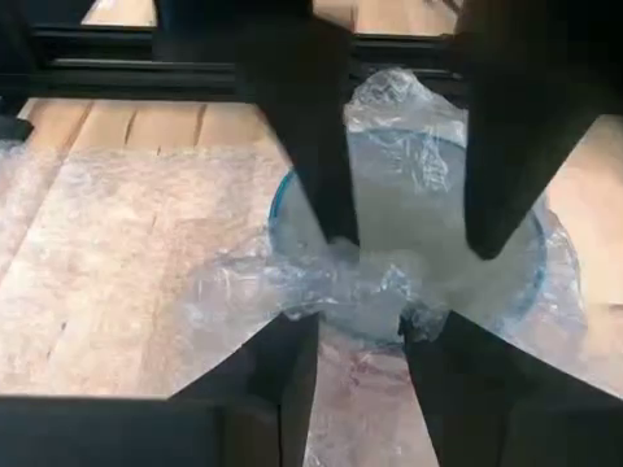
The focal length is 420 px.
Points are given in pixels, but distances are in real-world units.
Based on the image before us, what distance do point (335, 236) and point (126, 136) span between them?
0.25 meters

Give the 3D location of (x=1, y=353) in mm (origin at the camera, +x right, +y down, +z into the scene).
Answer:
(-152, 59, 208)

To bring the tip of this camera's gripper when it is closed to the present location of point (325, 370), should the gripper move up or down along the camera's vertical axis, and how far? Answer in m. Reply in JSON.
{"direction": "down", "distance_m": 0.048}

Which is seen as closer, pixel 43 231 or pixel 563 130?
pixel 563 130

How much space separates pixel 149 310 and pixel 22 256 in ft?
0.28

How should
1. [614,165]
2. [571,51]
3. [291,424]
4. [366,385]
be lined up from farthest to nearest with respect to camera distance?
[614,165]
[366,385]
[571,51]
[291,424]

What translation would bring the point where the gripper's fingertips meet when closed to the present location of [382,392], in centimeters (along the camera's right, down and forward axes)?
(2.1, 5.7, 9.1)

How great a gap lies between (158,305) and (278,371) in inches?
7.04

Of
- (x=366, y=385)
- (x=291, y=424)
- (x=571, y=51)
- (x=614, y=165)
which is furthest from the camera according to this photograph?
(x=614, y=165)

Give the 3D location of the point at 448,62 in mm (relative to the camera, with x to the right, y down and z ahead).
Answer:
(109, -136, 332)

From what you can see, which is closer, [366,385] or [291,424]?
[291,424]

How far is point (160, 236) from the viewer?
252mm

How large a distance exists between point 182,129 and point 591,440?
309 millimetres

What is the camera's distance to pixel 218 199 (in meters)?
0.27

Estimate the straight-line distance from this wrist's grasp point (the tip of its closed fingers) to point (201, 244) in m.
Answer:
0.16

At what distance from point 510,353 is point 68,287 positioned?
0.759 feet

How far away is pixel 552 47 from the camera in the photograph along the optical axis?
89 mm

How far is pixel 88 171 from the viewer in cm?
28.2

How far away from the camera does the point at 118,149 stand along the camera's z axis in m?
0.29

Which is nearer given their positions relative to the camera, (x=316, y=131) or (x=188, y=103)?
(x=316, y=131)

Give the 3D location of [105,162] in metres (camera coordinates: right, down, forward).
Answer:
(-0.139, -0.048, 0.287)

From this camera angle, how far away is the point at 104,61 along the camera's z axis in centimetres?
33.4

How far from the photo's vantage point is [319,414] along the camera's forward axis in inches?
7.63

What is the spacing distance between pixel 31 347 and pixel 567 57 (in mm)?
247

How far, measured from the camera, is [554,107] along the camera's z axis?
3.81 inches

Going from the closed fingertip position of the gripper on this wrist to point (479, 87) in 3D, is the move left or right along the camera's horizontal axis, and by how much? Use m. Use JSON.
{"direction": "right", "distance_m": 0.032}

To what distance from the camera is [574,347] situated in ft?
0.70
